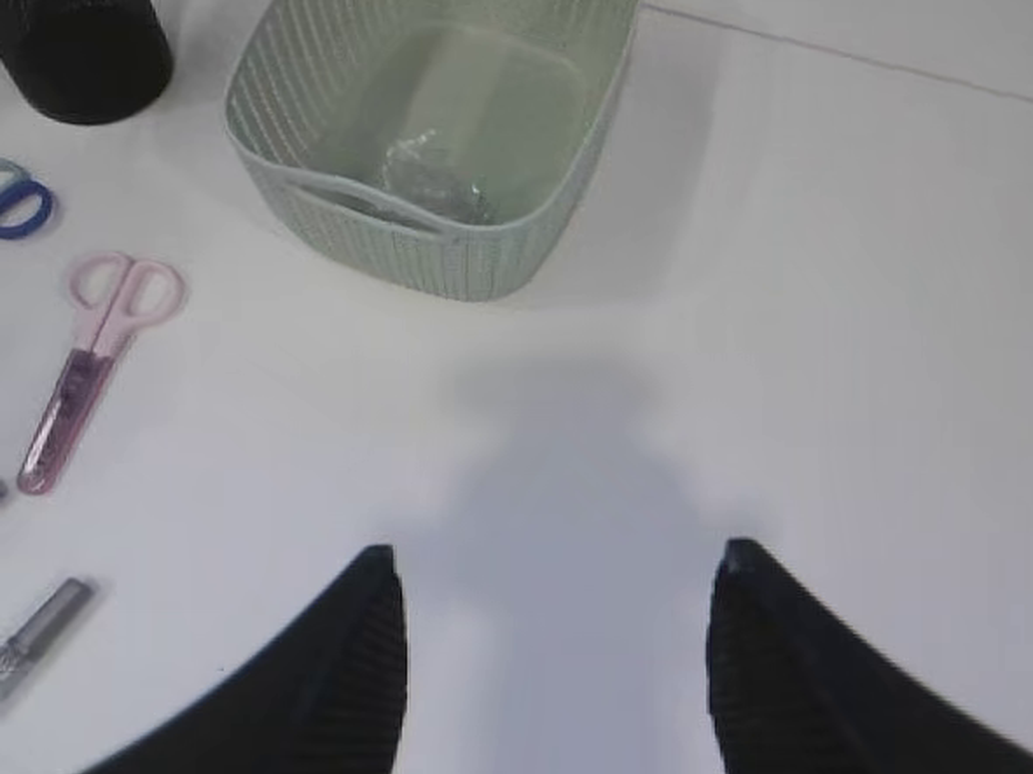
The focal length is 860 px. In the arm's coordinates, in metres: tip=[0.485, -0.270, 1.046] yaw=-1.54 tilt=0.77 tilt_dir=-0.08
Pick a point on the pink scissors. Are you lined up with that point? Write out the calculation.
Pink scissors: at (110, 318)
Where the gripper would land if it went straight down: (481, 651)
Gap right in the image ~ -0.175 m
Gap up in the image ~ 0.153 m
Image right, in the arm's axes = (cos(yaw), sin(yaw)) = (cos(-1.54), sin(-1.54)) = (0.031, -1.000)
Image up, in the arm's axes = (-sin(yaw), cos(yaw)) = (1.000, 0.031)
Move = gap right * image right + gap up * image up = -0.175 * (0.031, -1.000) + 0.153 * (1.000, 0.031) = (0.148, 0.180) m
Goal = tip + move = (0.485, -0.270) + (0.148, 0.180) = (0.633, -0.090) m
Length of the move = sqrt(0.148**2 + 0.180**2) = 0.233 m
Lined up (within 0.02 m)? 0.233 >= 0.02, so no
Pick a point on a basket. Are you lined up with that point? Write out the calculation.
Basket: at (422, 135)
Where the gripper would land if it went straight down: (481, 651)
Gap right in the image ~ -0.035 m
Gap up in the image ~ 0.272 m
Image right, in the arm's axes = (cos(yaw), sin(yaw)) = (cos(-1.54), sin(-1.54)) = (0.031, -1.000)
Image up, in the arm's axes = (-sin(yaw), cos(yaw)) = (1.000, 0.031)
Move = gap right * image right + gap up * image up = -0.035 * (0.031, -1.000) + 0.272 * (1.000, 0.031) = (0.271, 0.043) m
Goal = tip + move = (0.485, -0.270) + (0.271, 0.043) = (0.756, -0.227) m
Length of the move = sqrt(0.271**2 + 0.043**2) = 0.274 m
Lined up (within 0.02 m)? 0.274 >= 0.02, so no
